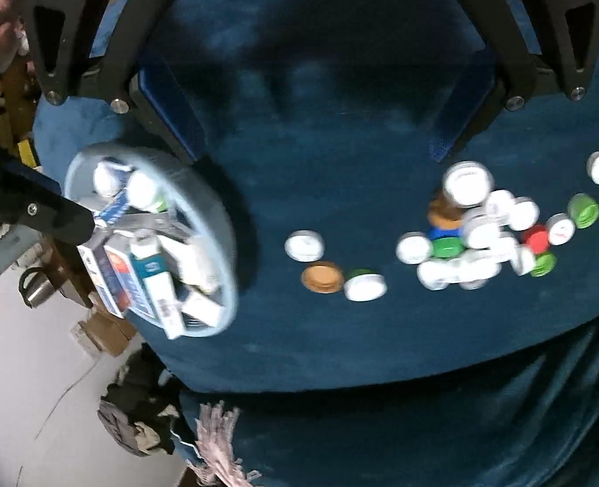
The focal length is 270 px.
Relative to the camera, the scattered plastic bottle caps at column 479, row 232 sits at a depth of 7.8 in.
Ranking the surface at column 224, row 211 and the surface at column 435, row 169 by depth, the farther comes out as the surface at column 224, row 211.
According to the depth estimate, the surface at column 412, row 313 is 11.6 in from the camera.
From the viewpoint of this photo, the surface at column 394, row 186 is 8.4 in away.
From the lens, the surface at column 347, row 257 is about 10.7 in away.
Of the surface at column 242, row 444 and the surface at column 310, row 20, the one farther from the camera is the surface at column 242, row 444.
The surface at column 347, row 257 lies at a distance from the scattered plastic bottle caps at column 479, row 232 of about 5.2 in.
